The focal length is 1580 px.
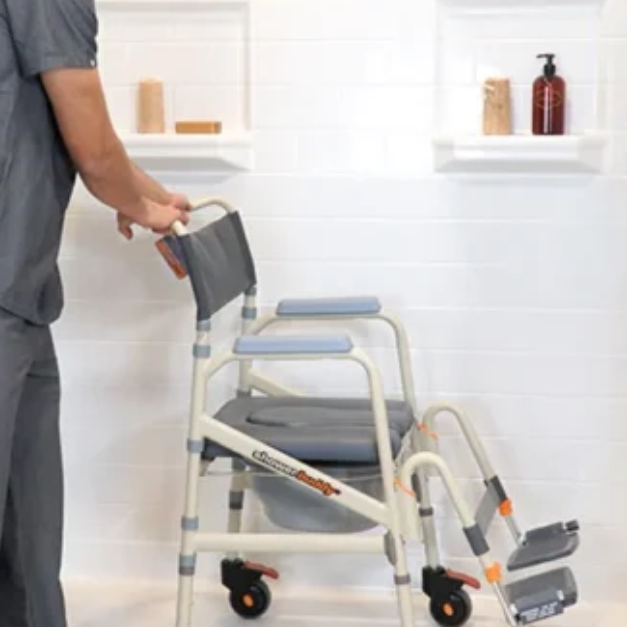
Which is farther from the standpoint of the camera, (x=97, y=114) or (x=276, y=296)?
(x=276, y=296)

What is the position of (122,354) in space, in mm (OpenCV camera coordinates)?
(-451, 96, 3719)

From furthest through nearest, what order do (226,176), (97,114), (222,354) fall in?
(226,176) > (222,354) > (97,114)

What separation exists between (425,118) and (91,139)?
1.17 meters

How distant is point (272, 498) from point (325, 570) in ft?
1.93

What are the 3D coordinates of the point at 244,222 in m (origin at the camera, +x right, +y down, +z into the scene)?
(-0.16, -0.21, 3.62)

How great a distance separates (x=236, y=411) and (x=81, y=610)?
0.67 metres

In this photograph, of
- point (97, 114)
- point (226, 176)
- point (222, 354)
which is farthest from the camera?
point (226, 176)

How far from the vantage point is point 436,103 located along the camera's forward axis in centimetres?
351

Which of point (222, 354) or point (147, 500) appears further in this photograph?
point (147, 500)

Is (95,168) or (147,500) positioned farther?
(147,500)

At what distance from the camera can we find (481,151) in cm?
342

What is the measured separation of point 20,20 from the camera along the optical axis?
2.44 m

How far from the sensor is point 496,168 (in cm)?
348

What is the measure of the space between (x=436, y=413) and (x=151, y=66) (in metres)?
1.02

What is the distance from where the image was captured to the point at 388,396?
3565 millimetres

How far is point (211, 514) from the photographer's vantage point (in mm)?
3744

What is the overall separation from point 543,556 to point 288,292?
33.3 inches

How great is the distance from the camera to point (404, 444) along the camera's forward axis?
328cm

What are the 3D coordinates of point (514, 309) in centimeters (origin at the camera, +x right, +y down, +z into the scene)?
(45, -1, 356)

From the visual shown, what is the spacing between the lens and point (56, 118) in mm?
2518

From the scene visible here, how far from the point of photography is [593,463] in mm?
3593

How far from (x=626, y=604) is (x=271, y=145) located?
132 centimetres
